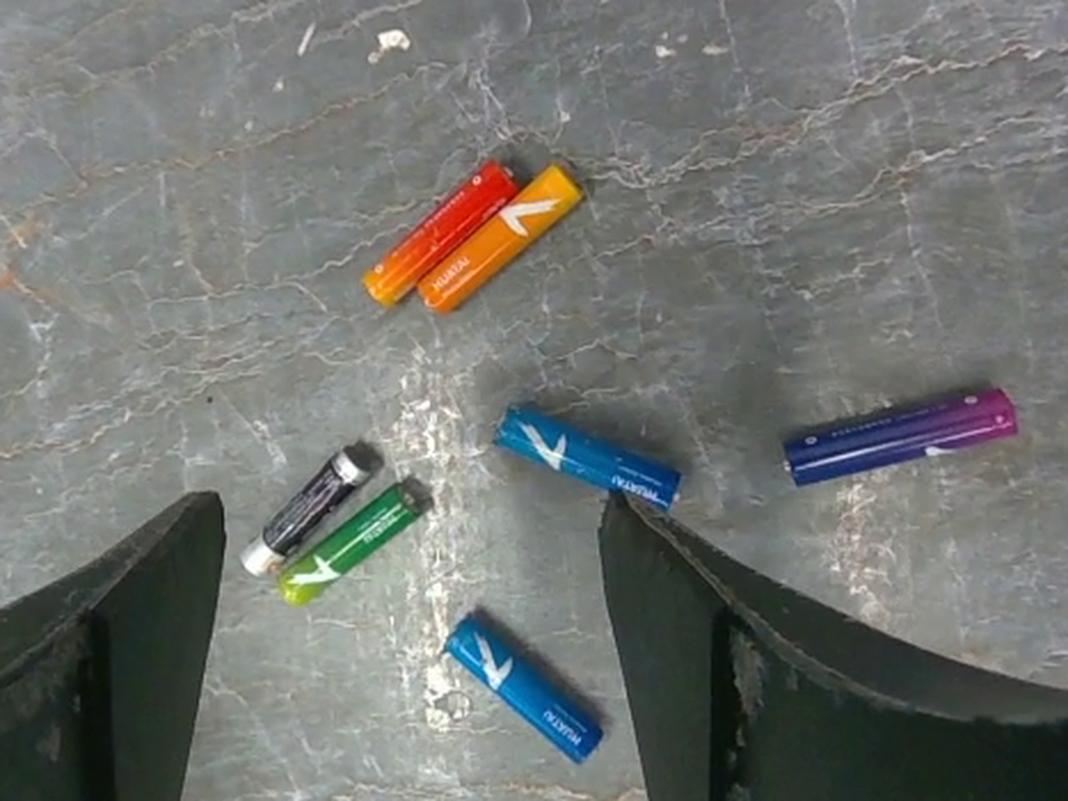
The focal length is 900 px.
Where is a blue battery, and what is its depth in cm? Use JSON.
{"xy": [474, 644], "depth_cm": 21.4}
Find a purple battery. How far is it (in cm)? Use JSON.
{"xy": [957, 424], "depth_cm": 17.7}
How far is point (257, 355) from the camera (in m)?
0.235
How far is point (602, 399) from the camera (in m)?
0.208
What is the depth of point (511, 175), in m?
0.203
